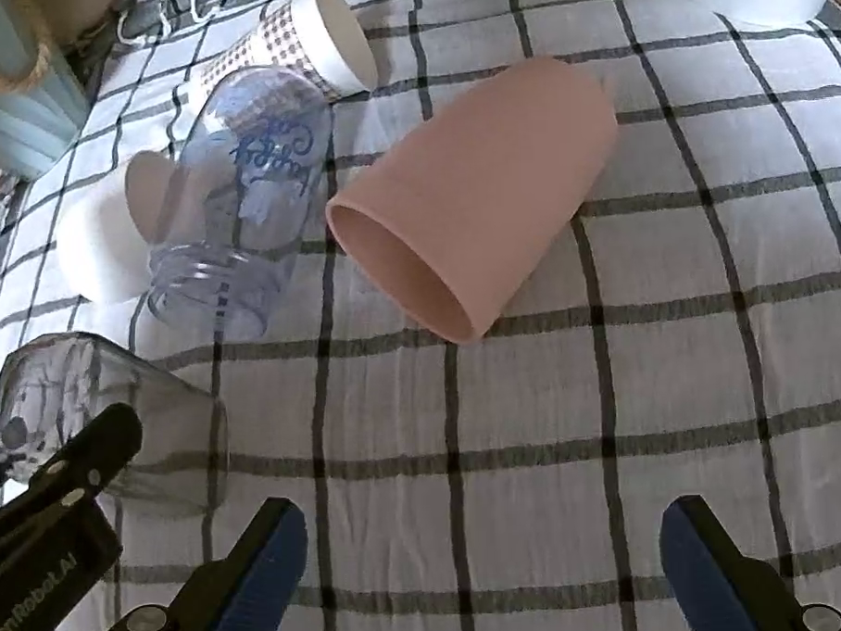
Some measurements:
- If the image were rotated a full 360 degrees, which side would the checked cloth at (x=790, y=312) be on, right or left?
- right
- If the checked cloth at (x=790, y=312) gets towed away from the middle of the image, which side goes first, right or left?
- right
